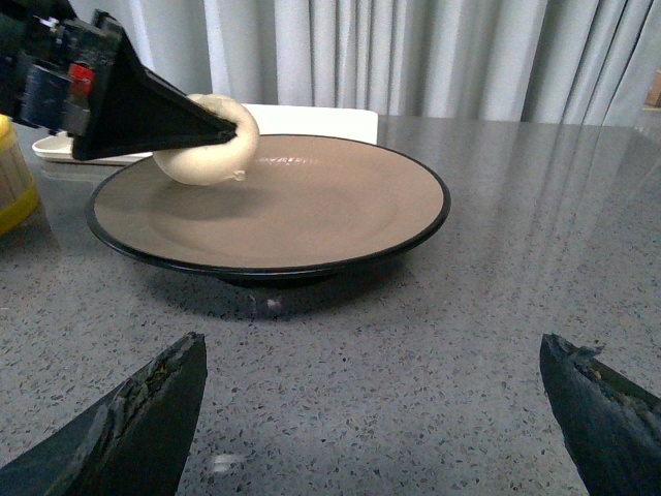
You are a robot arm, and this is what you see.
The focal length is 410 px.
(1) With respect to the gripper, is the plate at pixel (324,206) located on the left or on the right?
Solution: Left.
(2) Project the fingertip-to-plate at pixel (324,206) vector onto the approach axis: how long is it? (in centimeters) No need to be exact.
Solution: 21 cm.
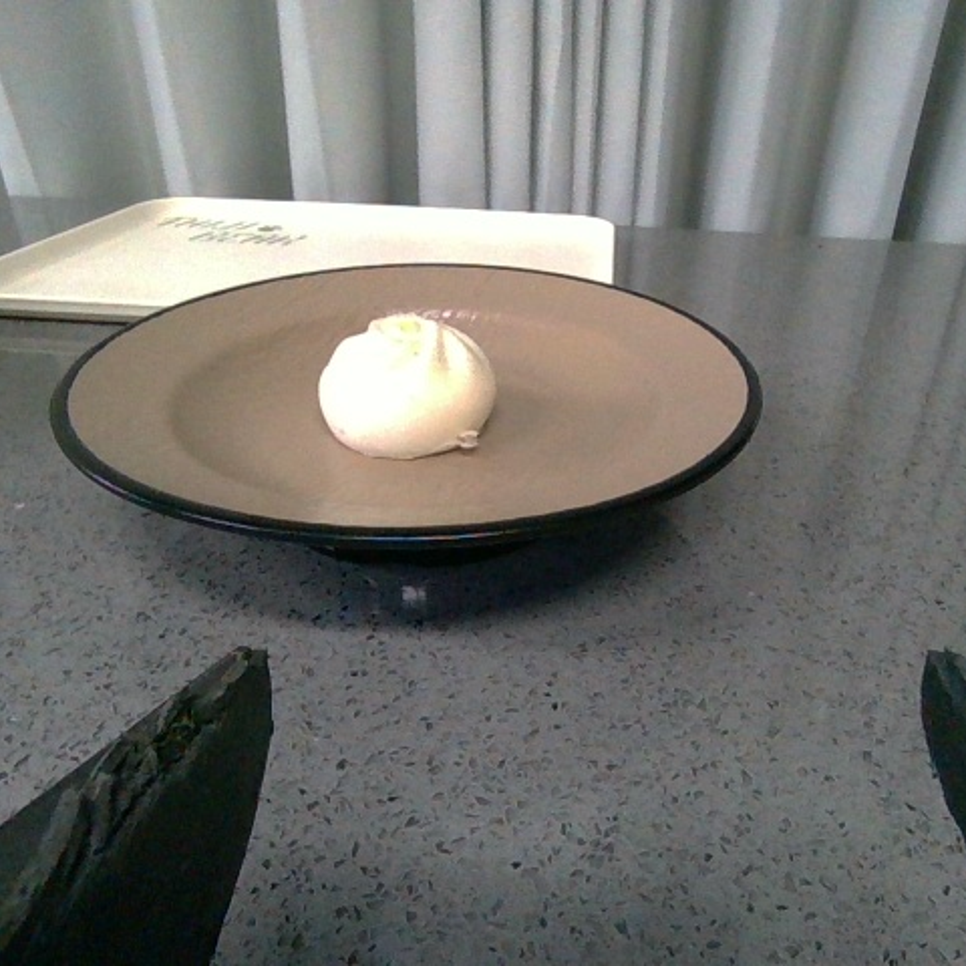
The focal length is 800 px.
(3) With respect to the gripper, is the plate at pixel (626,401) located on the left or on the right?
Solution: Right.
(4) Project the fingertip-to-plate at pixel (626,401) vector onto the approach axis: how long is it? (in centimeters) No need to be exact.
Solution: 19 cm.
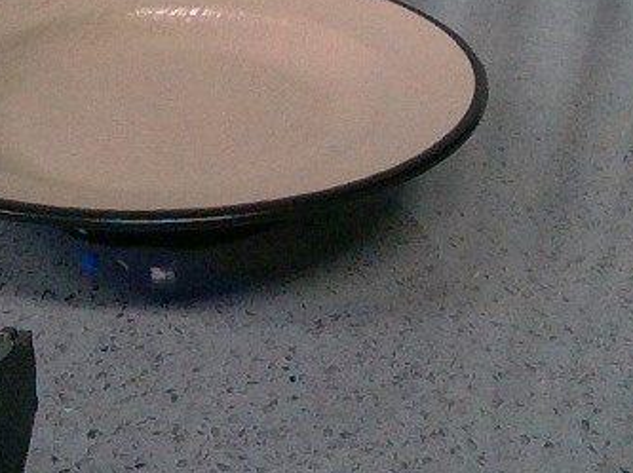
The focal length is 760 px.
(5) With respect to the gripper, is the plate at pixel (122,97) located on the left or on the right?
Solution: Left.
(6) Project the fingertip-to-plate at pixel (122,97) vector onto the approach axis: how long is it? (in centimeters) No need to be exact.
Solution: 21 cm.
